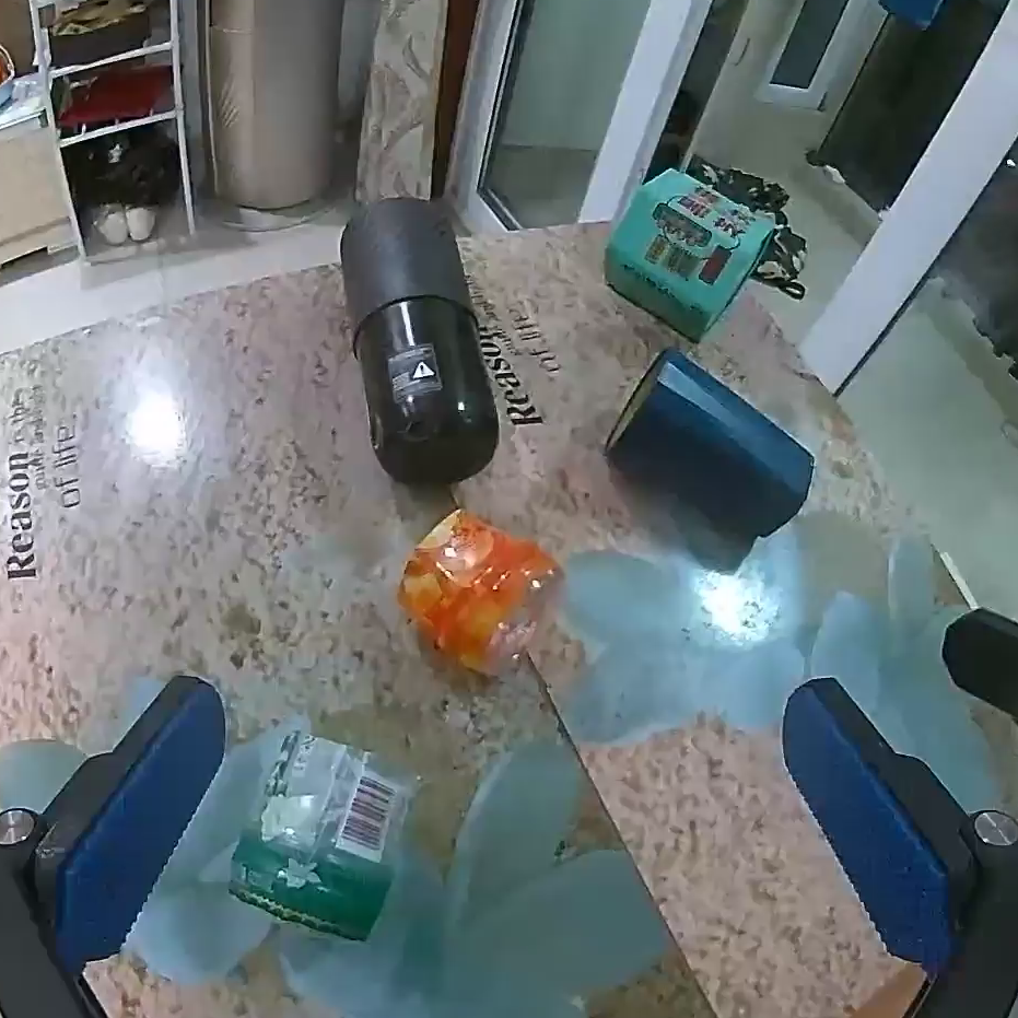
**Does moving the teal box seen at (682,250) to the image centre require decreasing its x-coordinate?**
yes

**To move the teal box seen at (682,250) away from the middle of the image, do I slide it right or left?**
right

